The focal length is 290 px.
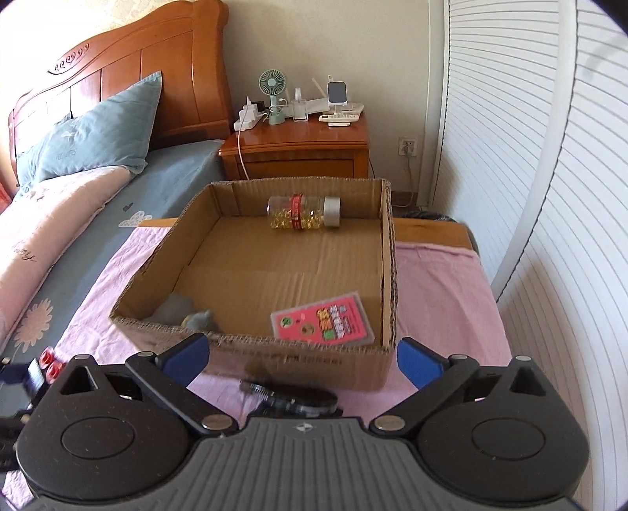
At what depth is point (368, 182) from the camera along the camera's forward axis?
1.192 feet

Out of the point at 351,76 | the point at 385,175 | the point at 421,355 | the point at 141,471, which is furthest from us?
the point at 385,175

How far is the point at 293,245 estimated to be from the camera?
375mm

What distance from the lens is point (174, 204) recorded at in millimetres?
722

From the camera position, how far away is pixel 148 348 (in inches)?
10.06

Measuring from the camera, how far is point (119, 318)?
0.766 ft

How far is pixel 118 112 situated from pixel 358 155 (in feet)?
2.920

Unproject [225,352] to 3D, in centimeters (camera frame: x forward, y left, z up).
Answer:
(22.2, 6.3, -6.6)

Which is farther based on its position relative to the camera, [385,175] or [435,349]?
[385,175]

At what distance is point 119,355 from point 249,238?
234 mm

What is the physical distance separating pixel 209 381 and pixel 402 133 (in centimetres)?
124.3

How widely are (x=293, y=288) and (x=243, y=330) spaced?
0.237 feet

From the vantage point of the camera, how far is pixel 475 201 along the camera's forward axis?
78.9cm

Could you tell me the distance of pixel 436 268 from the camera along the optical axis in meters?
0.336

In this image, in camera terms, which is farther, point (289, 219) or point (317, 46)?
point (317, 46)

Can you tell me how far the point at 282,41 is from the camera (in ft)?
2.955

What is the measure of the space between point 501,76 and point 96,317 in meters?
0.970

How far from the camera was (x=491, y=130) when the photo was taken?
1.996ft

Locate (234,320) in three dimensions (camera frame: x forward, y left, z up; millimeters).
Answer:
(296, 72, -52)

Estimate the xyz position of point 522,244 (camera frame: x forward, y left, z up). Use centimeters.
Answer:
(46.7, -44.1, 5.2)

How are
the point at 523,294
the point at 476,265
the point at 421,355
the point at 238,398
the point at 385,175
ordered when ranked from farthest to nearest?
the point at 385,175 → the point at 523,294 → the point at 476,265 → the point at 238,398 → the point at 421,355

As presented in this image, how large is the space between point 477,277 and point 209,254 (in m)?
0.350

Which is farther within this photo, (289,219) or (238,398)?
(289,219)
